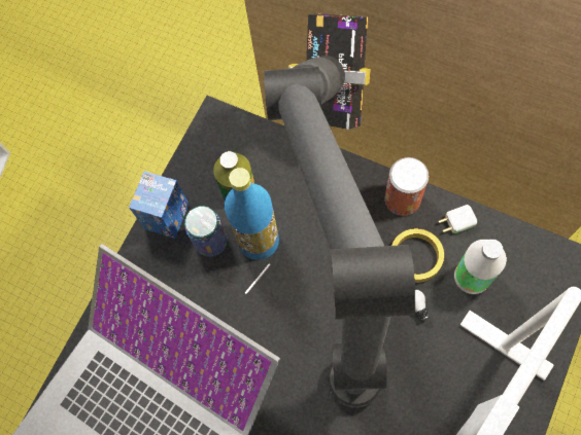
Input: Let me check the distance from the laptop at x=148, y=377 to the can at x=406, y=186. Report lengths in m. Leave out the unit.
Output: 0.6
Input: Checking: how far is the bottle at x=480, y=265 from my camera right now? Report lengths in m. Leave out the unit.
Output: 1.2
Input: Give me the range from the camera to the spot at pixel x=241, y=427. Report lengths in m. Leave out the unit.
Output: 1.2
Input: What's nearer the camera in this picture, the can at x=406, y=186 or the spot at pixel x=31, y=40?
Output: can at x=406, y=186
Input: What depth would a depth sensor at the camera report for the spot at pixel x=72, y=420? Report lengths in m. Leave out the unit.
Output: 1.2
